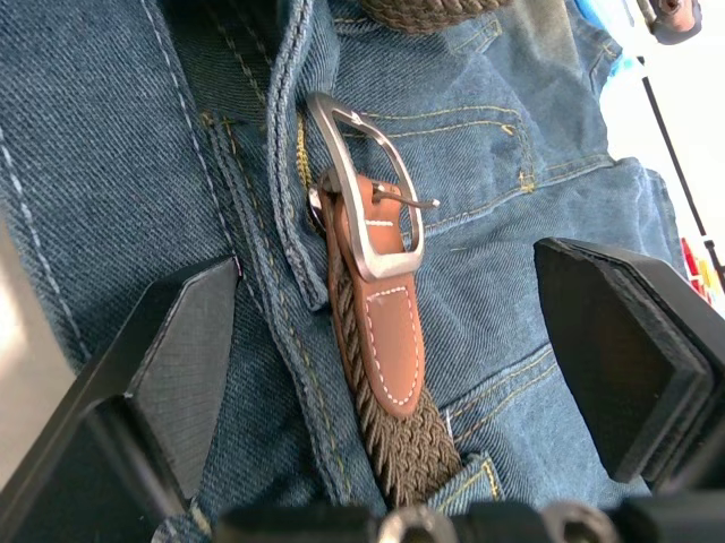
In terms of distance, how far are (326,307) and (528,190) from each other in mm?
152

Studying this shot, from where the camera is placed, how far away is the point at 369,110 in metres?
0.143

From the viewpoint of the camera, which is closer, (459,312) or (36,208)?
(36,208)

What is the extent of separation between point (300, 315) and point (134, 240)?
0.038 m

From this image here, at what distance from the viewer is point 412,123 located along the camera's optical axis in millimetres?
159

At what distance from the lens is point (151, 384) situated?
0.060 metres

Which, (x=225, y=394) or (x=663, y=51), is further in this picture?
(x=663, y=51)

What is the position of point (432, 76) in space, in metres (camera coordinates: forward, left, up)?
(0.173, -0.026, 0.073)

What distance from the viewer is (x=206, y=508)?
0.276ft

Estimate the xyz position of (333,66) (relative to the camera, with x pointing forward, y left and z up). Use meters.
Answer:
(0.112, 0.008, 0.050)

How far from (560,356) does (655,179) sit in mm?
410

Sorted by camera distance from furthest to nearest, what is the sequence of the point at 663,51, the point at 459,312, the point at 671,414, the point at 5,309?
1. the point at 663,51
2. the point at 459,312
3. the point at 5,309
4. the point at 671,414

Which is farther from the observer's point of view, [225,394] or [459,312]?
[459,312]

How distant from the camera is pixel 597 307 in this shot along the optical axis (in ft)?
0.244

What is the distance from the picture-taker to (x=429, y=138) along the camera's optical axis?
16.5 centimetres

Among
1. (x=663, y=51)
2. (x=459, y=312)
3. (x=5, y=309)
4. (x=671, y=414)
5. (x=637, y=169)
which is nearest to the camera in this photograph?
(x=671, y=414)

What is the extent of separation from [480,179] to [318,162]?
10.0cm

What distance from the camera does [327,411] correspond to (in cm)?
9.6

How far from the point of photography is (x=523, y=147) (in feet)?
0.752

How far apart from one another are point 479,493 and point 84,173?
0.398 ft

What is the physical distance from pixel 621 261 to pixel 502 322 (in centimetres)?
9.1

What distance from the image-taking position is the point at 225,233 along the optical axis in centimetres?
10.0

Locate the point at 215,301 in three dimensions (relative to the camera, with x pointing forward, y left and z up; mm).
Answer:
(88, 29, -7)
